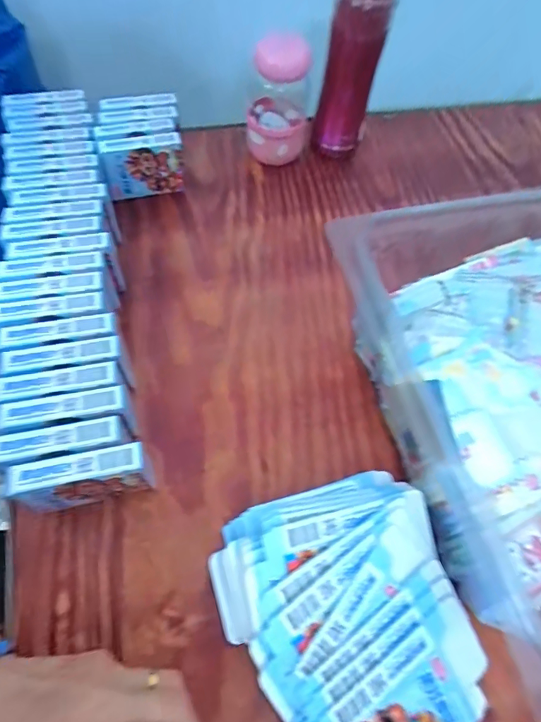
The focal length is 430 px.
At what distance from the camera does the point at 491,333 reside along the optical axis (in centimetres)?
36.7

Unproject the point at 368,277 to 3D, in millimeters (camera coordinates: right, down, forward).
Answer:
(84, -71, 372)

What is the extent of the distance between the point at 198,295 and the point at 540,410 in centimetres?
34.1

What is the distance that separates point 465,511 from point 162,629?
0.239m

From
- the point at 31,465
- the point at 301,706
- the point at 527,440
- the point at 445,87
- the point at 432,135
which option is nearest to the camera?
the point at 301,706

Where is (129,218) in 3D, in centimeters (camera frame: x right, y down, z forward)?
(-16.9, -17.1, 51.9)

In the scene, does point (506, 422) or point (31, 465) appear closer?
point (31, 465)

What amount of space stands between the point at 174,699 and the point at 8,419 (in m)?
0.219

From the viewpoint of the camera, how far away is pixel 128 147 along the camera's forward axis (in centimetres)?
49.6

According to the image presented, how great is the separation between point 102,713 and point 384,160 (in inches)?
25.48

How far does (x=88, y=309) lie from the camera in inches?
14.78

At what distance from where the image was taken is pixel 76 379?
1.132 ft

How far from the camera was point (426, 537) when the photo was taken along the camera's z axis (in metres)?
0.331

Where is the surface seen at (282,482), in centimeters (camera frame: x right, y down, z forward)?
(1.0, 10.9, 38.5)

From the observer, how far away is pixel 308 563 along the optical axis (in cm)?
30.5

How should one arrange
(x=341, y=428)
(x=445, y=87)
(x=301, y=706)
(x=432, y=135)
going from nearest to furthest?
(x=301, y=706), (x=341, y=428), (x=432, y=135), (x=445, y=87)

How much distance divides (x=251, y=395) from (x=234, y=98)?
75.4 cm

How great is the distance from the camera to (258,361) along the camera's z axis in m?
0.445

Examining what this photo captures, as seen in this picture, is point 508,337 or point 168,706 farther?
point 508,337

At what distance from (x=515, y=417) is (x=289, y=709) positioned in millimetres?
268

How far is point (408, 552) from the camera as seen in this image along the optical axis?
0.320 metres

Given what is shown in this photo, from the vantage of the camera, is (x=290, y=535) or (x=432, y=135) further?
(x=432, y=135)

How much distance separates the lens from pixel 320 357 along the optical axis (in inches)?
17.78
